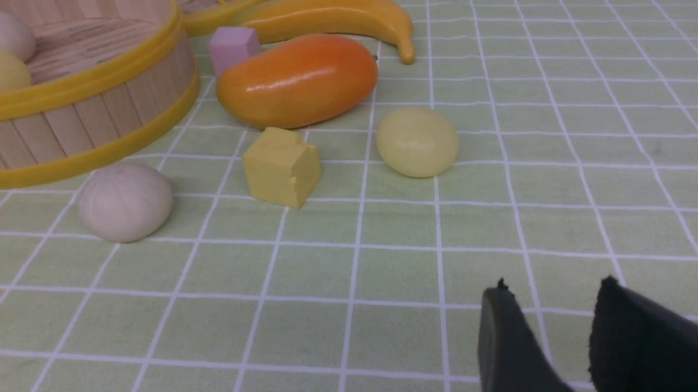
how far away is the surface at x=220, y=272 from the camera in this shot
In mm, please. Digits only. 282
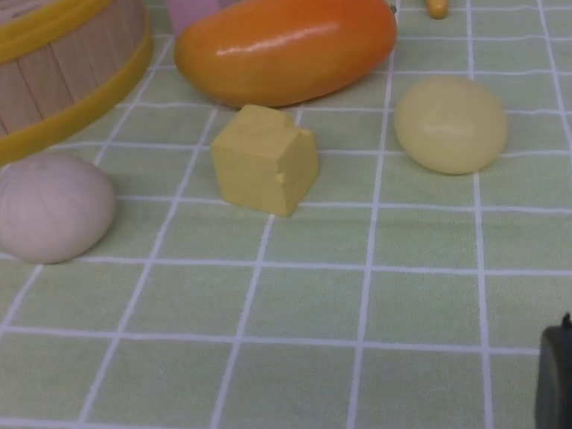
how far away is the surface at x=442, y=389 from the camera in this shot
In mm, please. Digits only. 243
